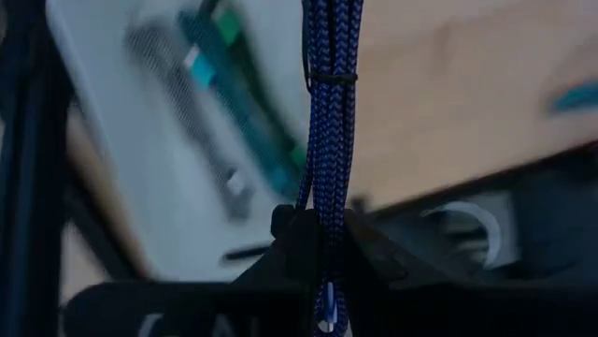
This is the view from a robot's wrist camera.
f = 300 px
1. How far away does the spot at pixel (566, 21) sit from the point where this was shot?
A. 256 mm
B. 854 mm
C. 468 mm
A. 256 mm
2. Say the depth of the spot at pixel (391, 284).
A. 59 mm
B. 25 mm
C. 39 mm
A. 59 mm
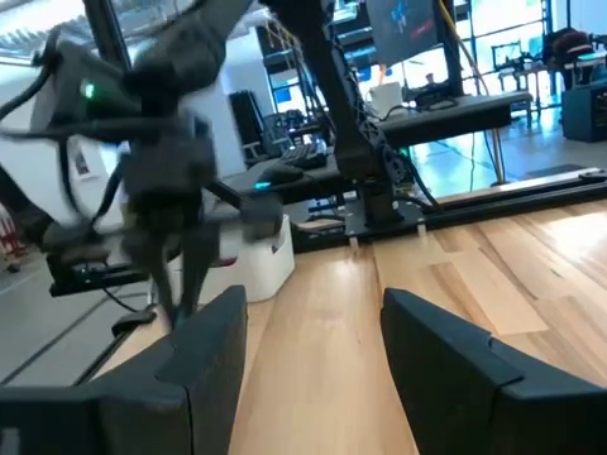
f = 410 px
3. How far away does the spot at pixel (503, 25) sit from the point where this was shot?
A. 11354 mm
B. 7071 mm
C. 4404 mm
C. 4404 mm
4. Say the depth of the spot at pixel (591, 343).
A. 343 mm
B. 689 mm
A. 343 mm
